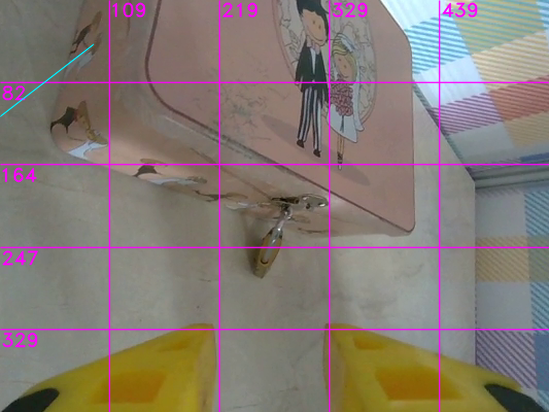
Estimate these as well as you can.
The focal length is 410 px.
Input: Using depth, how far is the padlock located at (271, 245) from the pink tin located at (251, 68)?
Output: 127 mm or so.
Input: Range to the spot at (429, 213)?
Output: Close to 585 mm.
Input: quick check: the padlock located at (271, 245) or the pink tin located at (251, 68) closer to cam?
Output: Closer: the pink tin
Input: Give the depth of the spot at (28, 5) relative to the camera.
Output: 192 mm.
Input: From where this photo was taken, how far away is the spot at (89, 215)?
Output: Looks like 206 mm.
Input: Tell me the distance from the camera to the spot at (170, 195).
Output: Looks like 246 mm.
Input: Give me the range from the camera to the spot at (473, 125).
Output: Roughly 696 mm from the viewpoint.
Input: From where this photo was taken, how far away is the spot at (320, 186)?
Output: I'd estimate 220 mm.
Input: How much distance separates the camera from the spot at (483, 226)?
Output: 814 mm or so.
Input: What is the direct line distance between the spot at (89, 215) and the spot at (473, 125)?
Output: Somewhere around 673 mm.
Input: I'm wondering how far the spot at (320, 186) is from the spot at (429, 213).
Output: It comes to 416 mm.
